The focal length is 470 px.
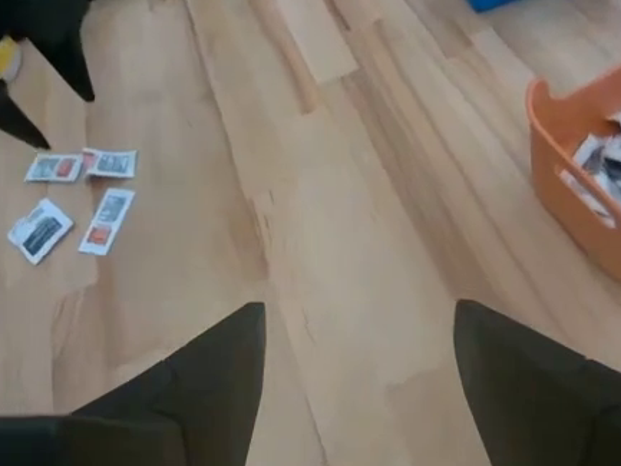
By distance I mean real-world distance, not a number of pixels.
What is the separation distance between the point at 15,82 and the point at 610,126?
24.43 inches

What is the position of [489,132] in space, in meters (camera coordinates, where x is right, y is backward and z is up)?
(0.139, -0.356, 0.078)

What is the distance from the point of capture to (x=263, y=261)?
1.164 ft

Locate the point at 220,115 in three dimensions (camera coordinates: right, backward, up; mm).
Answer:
(-85, -442, 111)

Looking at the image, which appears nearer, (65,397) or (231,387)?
(231,387)

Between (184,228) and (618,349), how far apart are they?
32.0cm

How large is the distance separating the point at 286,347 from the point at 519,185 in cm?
20.2

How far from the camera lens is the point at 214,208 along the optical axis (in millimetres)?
390

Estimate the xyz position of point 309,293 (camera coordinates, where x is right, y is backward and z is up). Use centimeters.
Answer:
(-0.1, -33.3, -4.3)

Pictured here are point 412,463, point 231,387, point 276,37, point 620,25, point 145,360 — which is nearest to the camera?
point 231,387

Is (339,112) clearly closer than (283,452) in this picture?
No

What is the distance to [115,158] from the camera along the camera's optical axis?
450mm

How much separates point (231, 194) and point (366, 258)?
13.2cm

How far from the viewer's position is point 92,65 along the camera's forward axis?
53.3cm

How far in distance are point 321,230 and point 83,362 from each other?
0.208 metres

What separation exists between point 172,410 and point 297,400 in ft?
0.842

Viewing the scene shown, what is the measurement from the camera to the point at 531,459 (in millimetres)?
73

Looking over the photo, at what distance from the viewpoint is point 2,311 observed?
398 mm

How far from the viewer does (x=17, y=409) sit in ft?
1.148

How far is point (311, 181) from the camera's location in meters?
0.378

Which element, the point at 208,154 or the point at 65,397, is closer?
the point at 65,397

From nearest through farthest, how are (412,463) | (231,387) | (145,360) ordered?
(231,387)
(412,463)
(145,360)

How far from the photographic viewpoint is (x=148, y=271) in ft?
1.240
